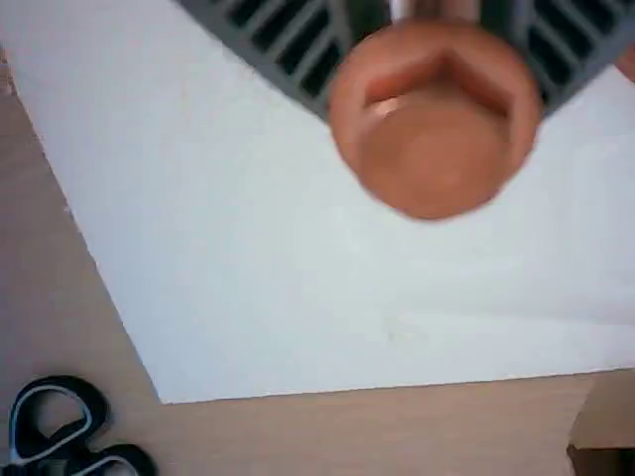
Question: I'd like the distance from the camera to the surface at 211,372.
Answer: ~25.6 cm.

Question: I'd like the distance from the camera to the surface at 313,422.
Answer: ~25.8 cm.

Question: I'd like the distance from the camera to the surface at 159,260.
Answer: ~24.3 cm.

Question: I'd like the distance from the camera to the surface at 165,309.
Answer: ~24.8 cm.

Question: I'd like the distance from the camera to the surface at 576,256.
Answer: ~19.4 cm.

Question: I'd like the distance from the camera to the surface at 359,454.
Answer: ~25.8 cm.

